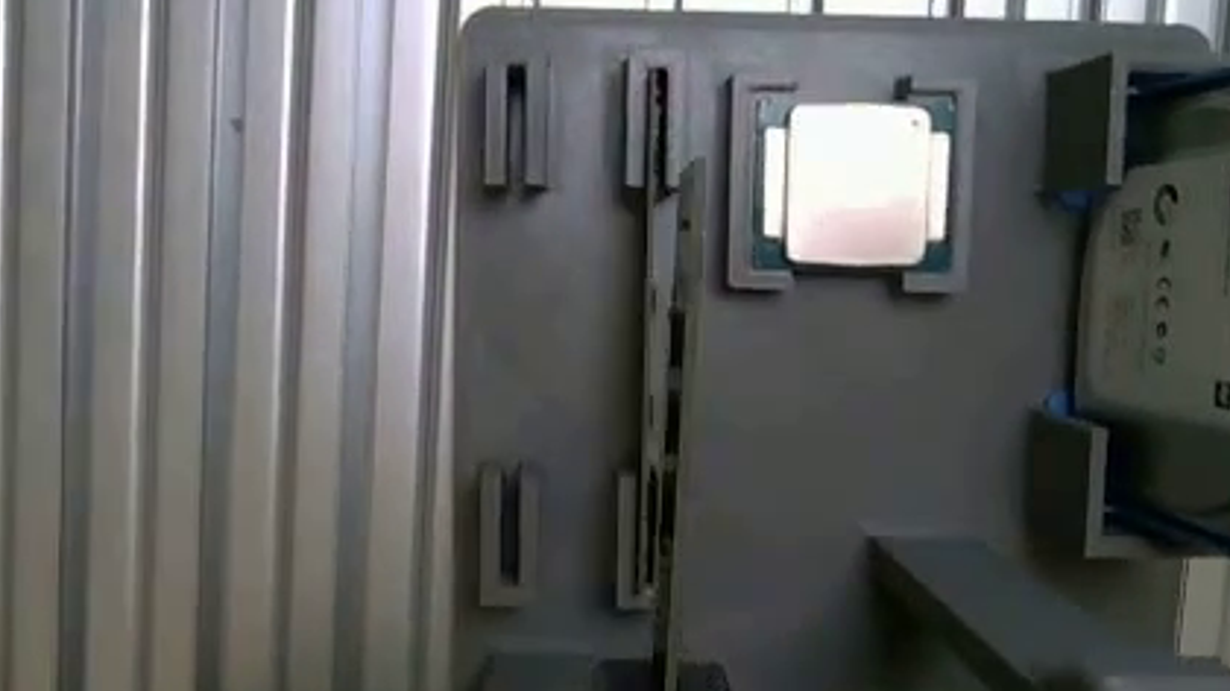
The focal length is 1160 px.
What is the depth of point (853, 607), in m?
0.326
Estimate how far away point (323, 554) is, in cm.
33.0
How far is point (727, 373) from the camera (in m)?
0.320
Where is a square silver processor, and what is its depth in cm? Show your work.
Location: (847, 188)
Endpoints: (765, 185), (929, 185)
Apparent size = 929 − 765 = 164 px
True size ≈ 4.3 cm
Depth = focal length × true size ÷ apparent size = 1160 × 4.3 ÷ 164 = 30.4 cm
